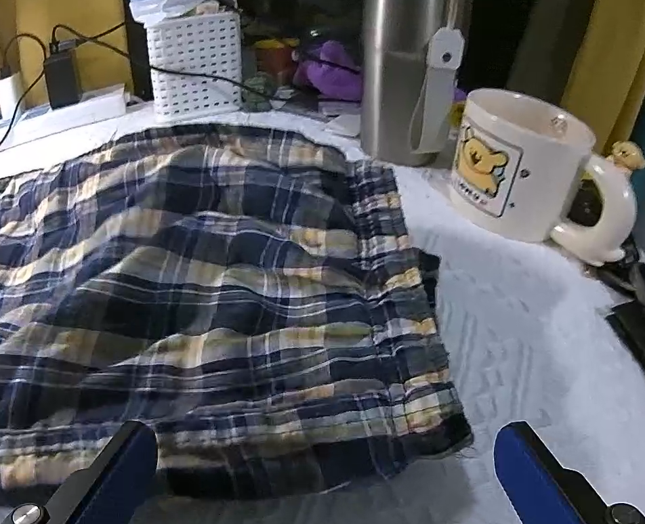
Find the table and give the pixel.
(520,333)
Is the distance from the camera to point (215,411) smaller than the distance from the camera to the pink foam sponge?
Not in this picture
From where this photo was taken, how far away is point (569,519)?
About 6.2cm
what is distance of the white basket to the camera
About 37.8cm
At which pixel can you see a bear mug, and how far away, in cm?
(520,162), 23.8cm
